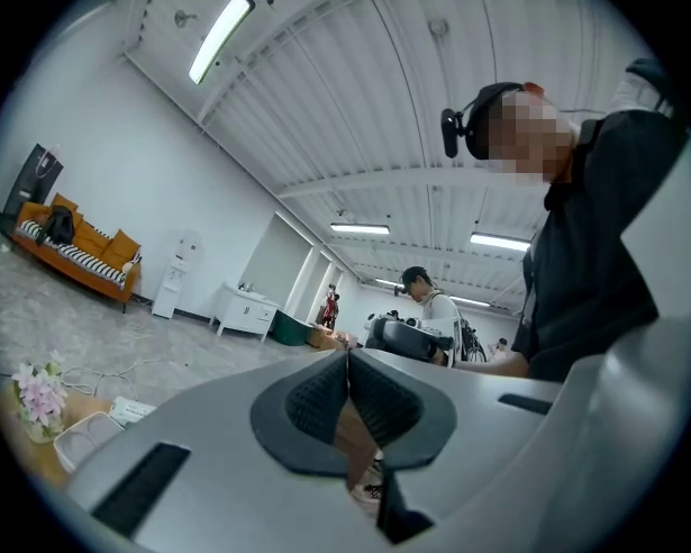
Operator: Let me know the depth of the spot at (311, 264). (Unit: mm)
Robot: Around 4489 mm.
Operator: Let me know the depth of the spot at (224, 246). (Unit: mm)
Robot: Around 2575 mm.
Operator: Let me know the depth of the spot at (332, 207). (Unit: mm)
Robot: Around 3188 mm.
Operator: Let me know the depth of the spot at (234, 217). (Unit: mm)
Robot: Around 2609 mm.
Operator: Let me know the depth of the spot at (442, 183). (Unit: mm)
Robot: Around 1563 mm.
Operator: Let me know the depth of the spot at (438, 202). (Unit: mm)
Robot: Around 2090 mm.
